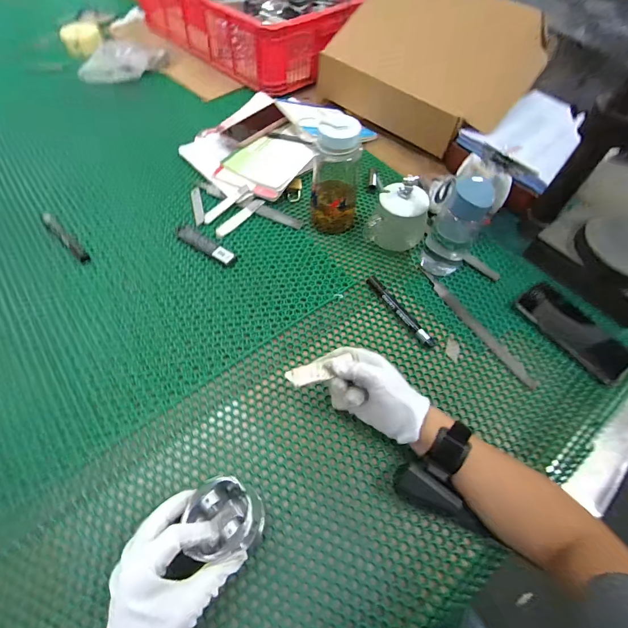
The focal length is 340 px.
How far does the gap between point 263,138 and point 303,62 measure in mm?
303

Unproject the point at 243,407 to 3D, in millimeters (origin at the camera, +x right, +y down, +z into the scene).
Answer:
(-93, 123, 443)

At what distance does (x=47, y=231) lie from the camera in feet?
1.886

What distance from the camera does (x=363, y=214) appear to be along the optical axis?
63.0cm

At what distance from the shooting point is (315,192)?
55.1 cm

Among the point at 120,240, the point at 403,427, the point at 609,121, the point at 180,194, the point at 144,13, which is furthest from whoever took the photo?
the point at 144,13

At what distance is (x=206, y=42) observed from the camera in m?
0.858

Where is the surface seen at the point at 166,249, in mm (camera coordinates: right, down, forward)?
(-248, -108, 568)

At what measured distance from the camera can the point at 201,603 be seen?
0.286 metres

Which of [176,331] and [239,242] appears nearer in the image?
[176,331]

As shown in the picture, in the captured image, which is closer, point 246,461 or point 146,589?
point 146,589

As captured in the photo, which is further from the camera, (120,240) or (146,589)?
(120,240)

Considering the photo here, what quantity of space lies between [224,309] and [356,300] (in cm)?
20.5

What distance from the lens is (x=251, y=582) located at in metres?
0.349

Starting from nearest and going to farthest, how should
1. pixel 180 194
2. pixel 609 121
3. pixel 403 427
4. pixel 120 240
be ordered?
pixel 403 427
pixel 609 121
pixel 120 240
pixel 180 194

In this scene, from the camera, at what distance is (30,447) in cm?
40.2

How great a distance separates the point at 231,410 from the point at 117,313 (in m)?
0.232

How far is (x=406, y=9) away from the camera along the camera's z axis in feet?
2.371

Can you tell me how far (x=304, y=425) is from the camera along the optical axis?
1.428 feet

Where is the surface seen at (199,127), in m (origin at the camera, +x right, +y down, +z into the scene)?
(-0.259, -0.419, 0.760)

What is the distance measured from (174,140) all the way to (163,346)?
19.69 inches

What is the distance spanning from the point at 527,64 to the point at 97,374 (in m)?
0.875

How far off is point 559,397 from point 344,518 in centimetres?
33.2
